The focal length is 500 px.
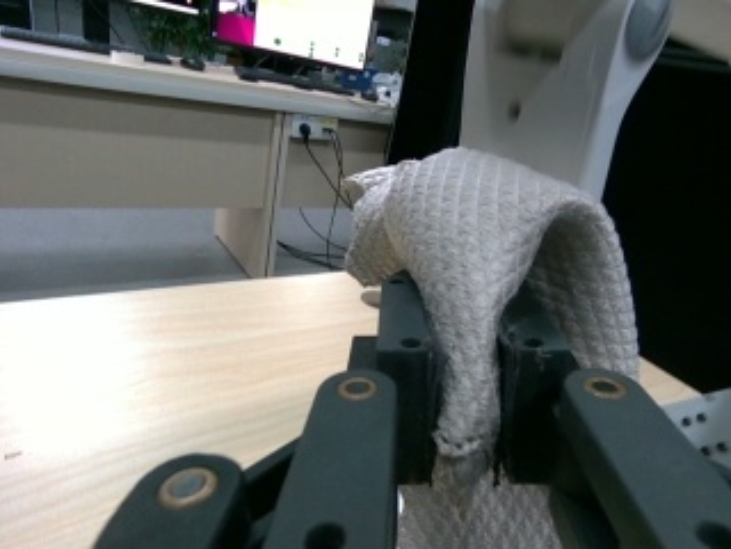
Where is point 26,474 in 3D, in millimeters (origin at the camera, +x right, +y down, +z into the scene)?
(-205, 121, 317)

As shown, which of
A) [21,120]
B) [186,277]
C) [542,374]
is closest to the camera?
[542,374]

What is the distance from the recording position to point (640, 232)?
1198 mm

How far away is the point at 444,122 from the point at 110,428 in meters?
1.453

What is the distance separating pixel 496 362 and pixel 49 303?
518 millimetres

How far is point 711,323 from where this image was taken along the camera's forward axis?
107.5cm

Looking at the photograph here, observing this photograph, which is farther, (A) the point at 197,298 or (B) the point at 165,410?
(A) the point at 197,298

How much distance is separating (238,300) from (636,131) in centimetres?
110.9

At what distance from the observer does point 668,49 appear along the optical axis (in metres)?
1.101

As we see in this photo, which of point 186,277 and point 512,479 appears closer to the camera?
point 512,479

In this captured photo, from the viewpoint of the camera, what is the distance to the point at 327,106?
1732mm

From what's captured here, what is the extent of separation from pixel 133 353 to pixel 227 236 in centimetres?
184.0

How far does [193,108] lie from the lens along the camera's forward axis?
61.48 inches

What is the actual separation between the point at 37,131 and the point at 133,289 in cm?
60.8

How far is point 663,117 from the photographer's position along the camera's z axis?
3.721ft

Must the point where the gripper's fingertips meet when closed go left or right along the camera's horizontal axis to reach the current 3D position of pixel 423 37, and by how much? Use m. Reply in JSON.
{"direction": "right", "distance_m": 0.157}

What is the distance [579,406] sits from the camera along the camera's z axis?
0.064 meters

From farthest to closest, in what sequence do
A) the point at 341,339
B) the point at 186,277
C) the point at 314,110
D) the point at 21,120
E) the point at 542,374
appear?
the point at 186,277, the point at 314,110, the point at 21,120, the point at 341,339, the point at 542,374

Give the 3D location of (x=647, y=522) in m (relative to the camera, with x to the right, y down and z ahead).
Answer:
(0.027, 0.024, 0.046)

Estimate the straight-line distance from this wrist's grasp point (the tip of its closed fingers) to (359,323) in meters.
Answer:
0.447

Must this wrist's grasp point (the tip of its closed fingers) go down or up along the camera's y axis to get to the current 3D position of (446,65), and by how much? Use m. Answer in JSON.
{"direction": "up", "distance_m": 0.665}

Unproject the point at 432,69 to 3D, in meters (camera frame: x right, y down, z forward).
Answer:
(0.213, -0.642, 1.536)

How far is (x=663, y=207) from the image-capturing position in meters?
1.150

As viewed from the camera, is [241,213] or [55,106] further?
[241,213]

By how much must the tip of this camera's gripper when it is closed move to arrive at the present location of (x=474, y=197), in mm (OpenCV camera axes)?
(0, -21, -20)

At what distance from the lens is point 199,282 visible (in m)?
1.953

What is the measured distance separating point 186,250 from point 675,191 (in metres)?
1.850
